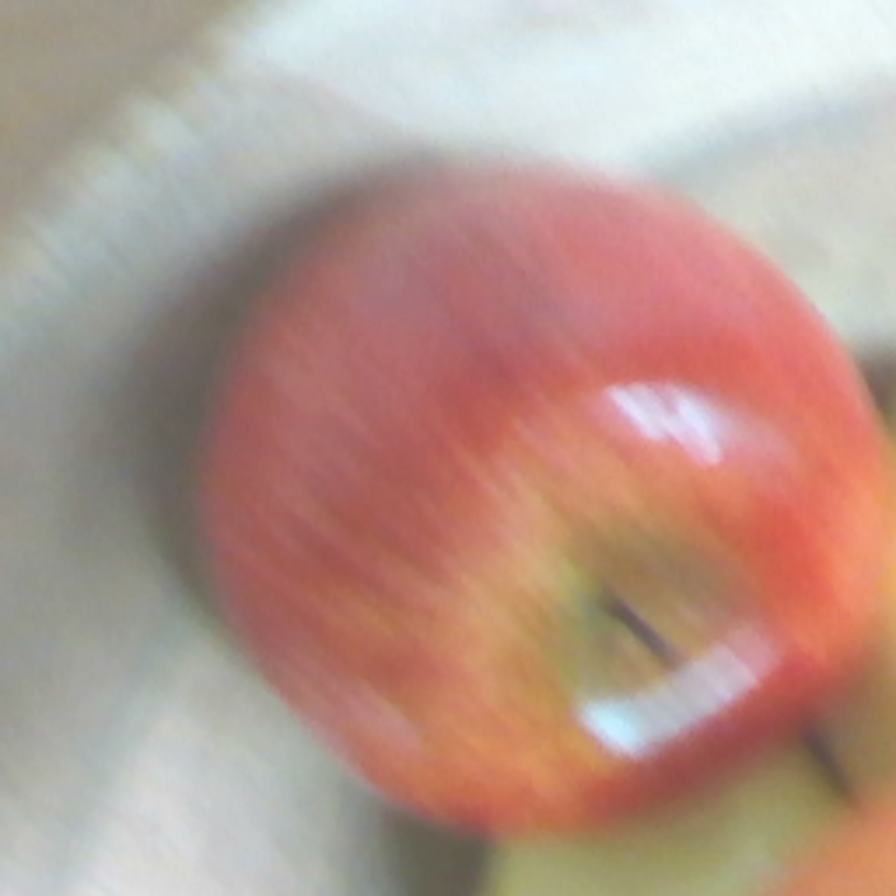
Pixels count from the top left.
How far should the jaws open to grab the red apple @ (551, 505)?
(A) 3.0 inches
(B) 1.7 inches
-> A
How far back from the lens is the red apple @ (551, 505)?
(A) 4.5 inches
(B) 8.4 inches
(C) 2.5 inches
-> B
